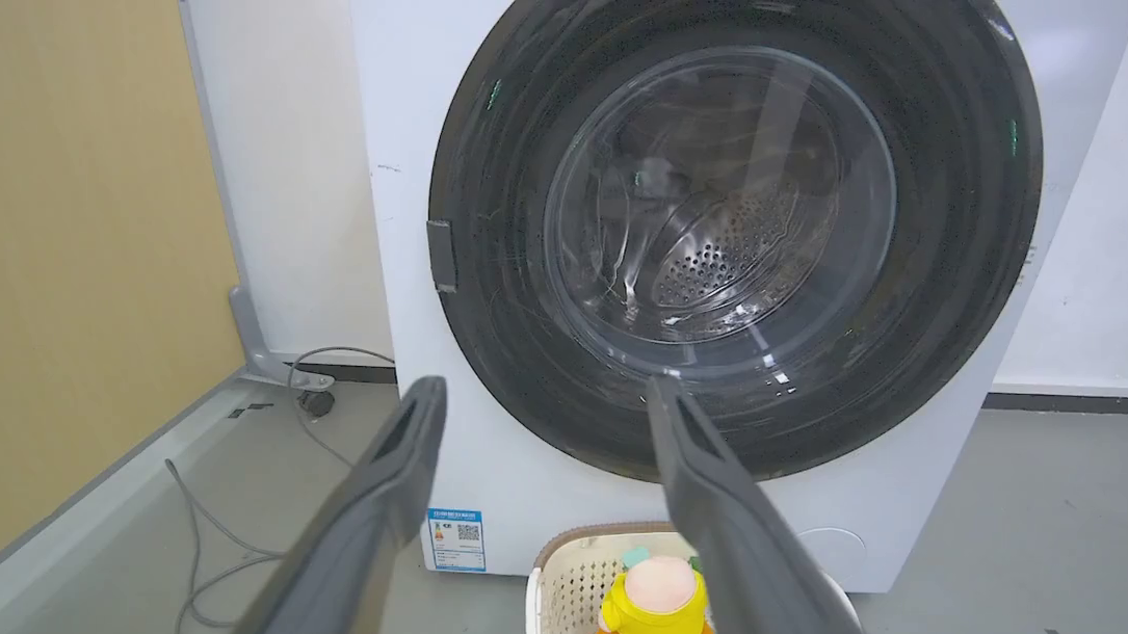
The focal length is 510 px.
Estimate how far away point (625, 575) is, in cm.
55.4
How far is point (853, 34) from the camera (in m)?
0.349
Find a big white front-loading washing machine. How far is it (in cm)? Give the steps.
Position in the image: (715, 193)
Edges: (387, 295), (1026, 295)
Size in pixels = 1026 − 387 = 639 px
True size ≈ 60.2 cm
Distance from the camera = focal length × true size / size in pixels = 510 × 60.2 / 639 = 48.0 cm
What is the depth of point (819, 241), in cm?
48.2
